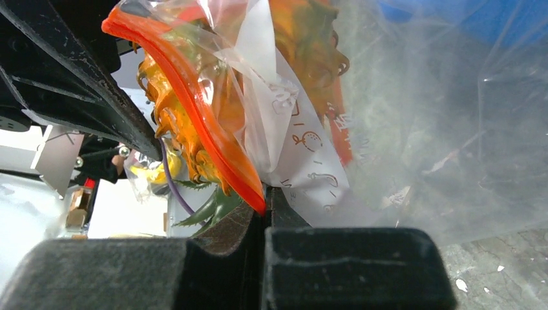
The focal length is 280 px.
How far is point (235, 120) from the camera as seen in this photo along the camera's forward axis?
4.63 inches

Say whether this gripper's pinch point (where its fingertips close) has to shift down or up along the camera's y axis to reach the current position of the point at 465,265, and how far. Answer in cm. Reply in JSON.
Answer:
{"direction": "down", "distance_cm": 6.2}

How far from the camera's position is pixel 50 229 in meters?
2.471

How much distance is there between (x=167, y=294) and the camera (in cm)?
3.1

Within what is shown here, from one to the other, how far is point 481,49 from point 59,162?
3.350 feet

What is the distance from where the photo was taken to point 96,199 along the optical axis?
2.708 meters

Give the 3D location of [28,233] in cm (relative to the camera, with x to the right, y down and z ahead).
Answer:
(-216.1, 68.7, 238.8)

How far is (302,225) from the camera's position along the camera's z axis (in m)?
0.090

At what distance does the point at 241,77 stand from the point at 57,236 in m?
3.136

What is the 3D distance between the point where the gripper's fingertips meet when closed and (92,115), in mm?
106

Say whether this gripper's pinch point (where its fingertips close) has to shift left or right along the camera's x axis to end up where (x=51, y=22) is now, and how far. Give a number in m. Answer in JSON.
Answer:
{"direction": "left", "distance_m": 0.091}

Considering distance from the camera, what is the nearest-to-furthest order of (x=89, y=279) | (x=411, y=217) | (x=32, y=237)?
(x=89, y=279), (x=411, y=217), (x=32, y=237)

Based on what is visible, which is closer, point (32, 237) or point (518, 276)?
point (518, 276)

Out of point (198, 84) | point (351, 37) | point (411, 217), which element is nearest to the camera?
point (198, 84)

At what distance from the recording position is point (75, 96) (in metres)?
0.143

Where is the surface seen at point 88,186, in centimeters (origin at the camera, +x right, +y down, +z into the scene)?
(-191.7, 33.4, 279.1)

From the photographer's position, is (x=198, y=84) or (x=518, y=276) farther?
(x=518, y=276)

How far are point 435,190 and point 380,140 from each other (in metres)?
0.077

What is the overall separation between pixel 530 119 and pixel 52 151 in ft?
3.330

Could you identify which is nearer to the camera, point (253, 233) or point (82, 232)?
point (253, 233)

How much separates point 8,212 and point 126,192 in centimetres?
94.0

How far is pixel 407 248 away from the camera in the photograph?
33mm

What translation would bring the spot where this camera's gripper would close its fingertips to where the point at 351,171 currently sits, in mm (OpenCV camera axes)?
(87, 1, 162)

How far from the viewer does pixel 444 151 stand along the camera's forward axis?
233 mm

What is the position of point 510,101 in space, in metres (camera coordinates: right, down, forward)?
(0.169, -0.038, 0.203)

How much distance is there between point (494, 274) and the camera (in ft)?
0.613

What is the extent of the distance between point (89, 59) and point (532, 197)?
0.266 m
